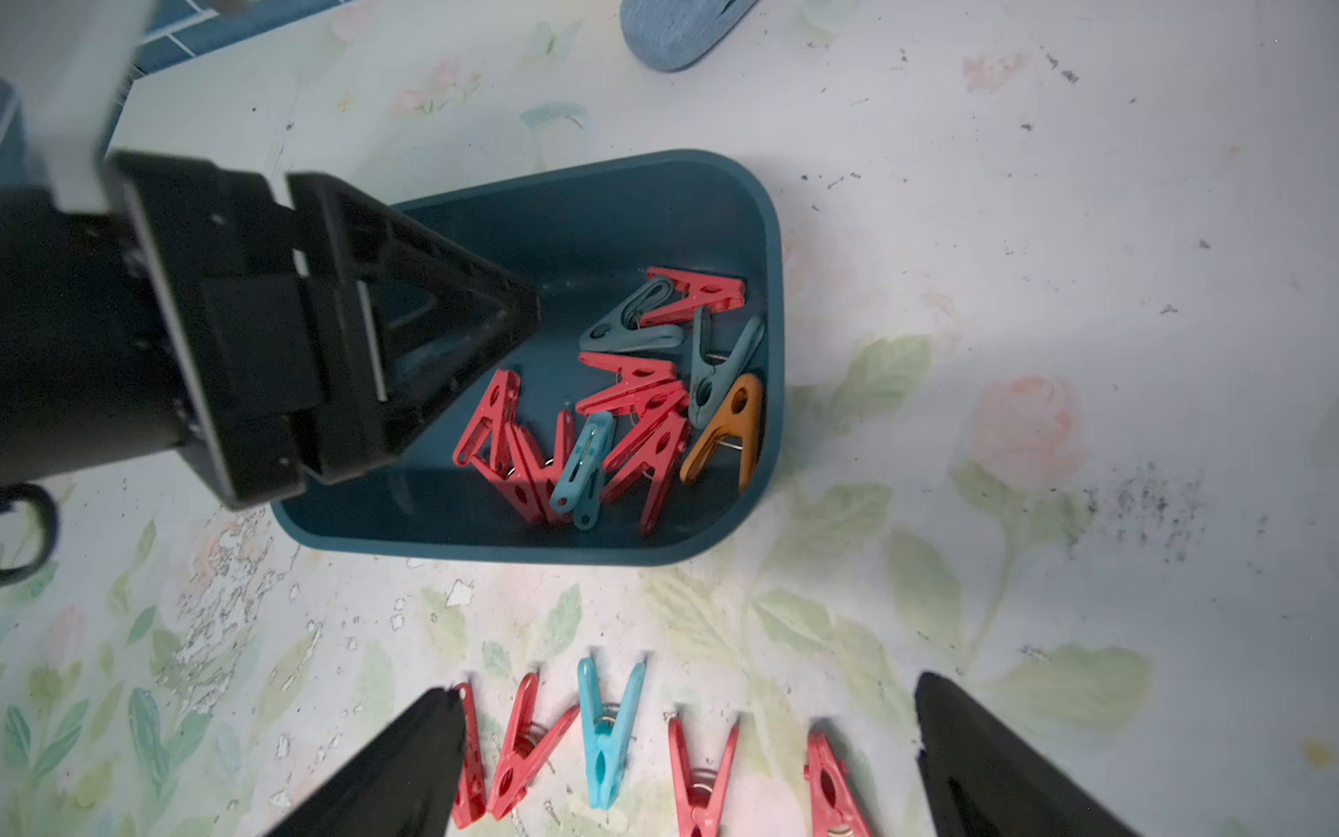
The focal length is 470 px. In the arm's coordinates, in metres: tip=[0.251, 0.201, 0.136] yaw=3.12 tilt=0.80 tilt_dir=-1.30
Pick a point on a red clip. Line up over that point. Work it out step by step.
Red clip: pixel (718, 291)
Where the gripper would land: (757, 639)
Gap right in the image ≈ -0.011 m
Gap up in the image ≈ 0.159 m
Image right, in the arm's axes = (cos(yaw), sin(yaw)) = (cos(3.12), sin(3.12)) = (-1.000, 0.022)
Image up, in the arm's axes = (-sin(yaw), cos(yaw)) = (-0.022, -1.000)
Move = gap right × image right + gap up × image up = -0.011 × (-1.000, 0.022) + 0.159 × (-0.022, -1.000) = (0.008, -0.159) m
Target = tip + move = (0.251, 0.201) + (0.008, -0.159) = (0.259, 0.042) m
Length of the move = √(0.008² + (-0.159)²) = 0.159 m
Lined up before the move (within 0.02 m)? 0.159 ≥ 0.02, so no
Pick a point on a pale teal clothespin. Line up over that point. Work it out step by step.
Pale teal clothespin: pixel (607, 730)
Where the gripper would land: (757, 639)
Gap right in the image ≈ -0.068 m
Gap up in the image ≈ -0.037 m
Image right, in the arm's axes = (cos(yaw), sin(yaw)) = (cos(3.12), sin(3.12)) = (-1.000, 0.022)
Image up, in the arm's axes = (-sin(yaw), cos(yaw)) = (-0.022, -1.000)
Move = gap right × image right + gap up × image up = -0.068 × (-1.000, 0.022) + (-0.037) × (-0.022, -1.000) = (0.069, 0.036) m
Target = tip + move = (0.251, 0.201) + (0.069, 0.036) = (0.320, 0.237) m
Length of the move = √(0.069² + 0.036²) = 0.078 m
Lined up before the move (within 0.02 m)? 0.078 ≥ 0.02, so no
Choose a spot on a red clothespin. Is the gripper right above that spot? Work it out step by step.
Red clothespin: pixel (527, 754)
Where the gripper would land: (757, 639)
Gap right in the image ≈ -0.108 m
Gap up in the image ≈ -0.049 m
Image right, in the arm's axes = (cos(yaw), sin(yaw)) = (cos(3.12), sin(3.12)) = (-1.000, 0.022)
Image up, in the arm's axes = (-sin(yaw), cos(yaw)) = (-0.022, -1.000)
Move = gap right × image right + gap up × image up = -0.108 × (-1.000, 0.022) + (-0.049) × (-0.022, -1.000) = (0.109, 0.047) m
Target = tip + move = (0.251, 0.201) + (0.109, 0.047) = (0.360, 0.248) m
Length of the move = √(0.109² + 0.047²) = 0.119 m
Lined up (within 0.02 m)? 0.119 ≥ 0.02, so no
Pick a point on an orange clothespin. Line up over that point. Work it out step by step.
Orange clothespin: pixel (736, 423)
Where the gripper would land: (757, 639)
Gap right in the image ≈ -0.003 m
Gap up in the image ≈ 0.089 m
Image right, in the arm's axes = (cos(yaw), sin(yaw)) = (cos(3.12), sin(3.12)) = (-1.000, 0.022)
Image up, in the arm's axes = (-sin(yaw), cos(yaw)) = (-0.022, -1.000)
Move = gap right × image right + gap up × image up = -0.003 × (-1.000, 0.022) + 0.089 × (-0.022, -1.000) = (0.001, -0.089) m
Target = tip + move = (0.251, 0.201) + (0.001, -0.089) = (0.252, 0.112) m
Length of the move = √(0.001² + (-0.089)²) = 0.089 m
Lined up before the move (within 0.02 m)? 0.089 ≥ 0.02, so no
